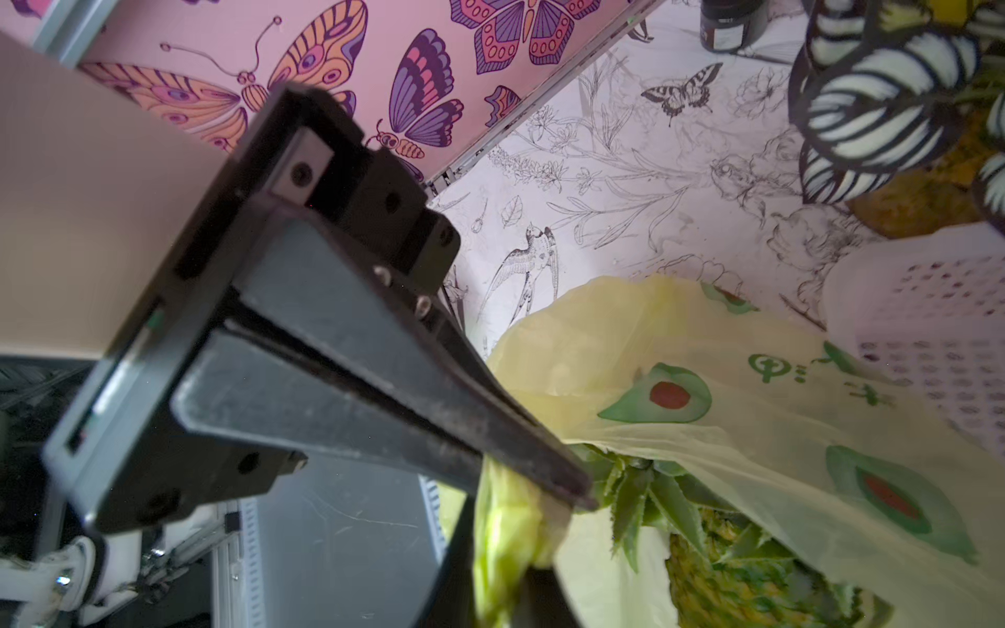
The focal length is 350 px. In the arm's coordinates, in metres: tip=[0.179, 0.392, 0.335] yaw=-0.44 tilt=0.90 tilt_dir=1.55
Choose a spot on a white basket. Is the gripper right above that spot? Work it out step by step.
White basket: pixel (912, 295)
Spot straight below the gripper: (637, 461)
Error right in the picture ≈ 0.217 m
Error up in the picture ≈ 0.117 m
Picture right, in the arm's axes = (cos(yaw), sin(yaw)) = (cos(-0.44), sin(-0.44)) = (0.905, -0.426)
Picture up, in the arm's axes = (-sin(yaw), cos(yaw)) = (0.426, 0.905)
Move = error right × picture right + error up × picture up = 0.217 × (0.905, -0.426) + 0.117 × (0.426, 0.905) = (0.246, 0.013) m
Target = tip + move = (0.179, 0.392) + (0.246, 0.013) = (0.425, 0.405) m
Distance to move = √(0.246² + 0.013²) = 0.246 m
Lined up (within 0.02 m)? 0.246 ≥ 0.02, so no
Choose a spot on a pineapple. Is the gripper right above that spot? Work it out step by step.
Pineapple: pixel (741, 583)
Spot straight below the gripper: (637, 461)
Error right in the picture ≈ 0.066 m
Error up in the picture ≈ -0.057 m
Picture right, in the arm's axes = (cos(yaw), sin(yaw)) = (cos(-0.44), sin(-0.44)) = (0.905, -0.426)
Picture up, in the arm's axes = (-sin(yaw), cos(yaw)) = (0.426, 0.905)
Move = error right × picture right + error up × picture up = 0.066 × (0.905, -0.426) + (-0.057) × (0.426, 0.905) = (0.035, -0.080) m
Target = tip + move = (0.179, 0.392) + (0.035, -0.080) = (0.214, 0.312) m
Distance to move = √(0.035² + (-0.080)²) = 0.087 m
Lined up (within 0.02 m)? 0.087 ≥ 0.02, so no
